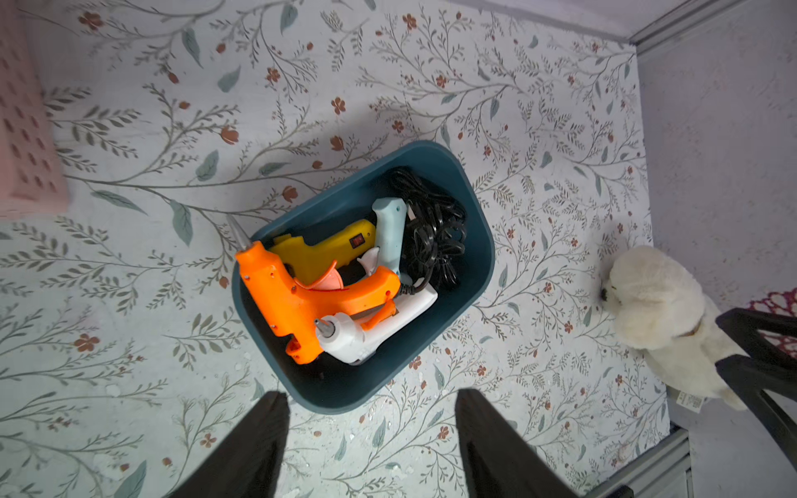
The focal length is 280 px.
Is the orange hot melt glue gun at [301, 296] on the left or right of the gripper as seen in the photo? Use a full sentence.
Compared with the jaws, the orange hot melt glue gun at [301, 296] is off to the left.

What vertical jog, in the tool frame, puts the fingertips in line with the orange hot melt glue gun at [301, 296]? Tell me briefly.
The gripper should go 1.6 in down.

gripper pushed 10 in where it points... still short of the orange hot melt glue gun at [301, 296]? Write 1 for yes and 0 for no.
0

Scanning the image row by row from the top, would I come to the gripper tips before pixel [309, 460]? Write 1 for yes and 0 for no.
1.

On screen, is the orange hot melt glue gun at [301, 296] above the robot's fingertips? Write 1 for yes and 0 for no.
1.

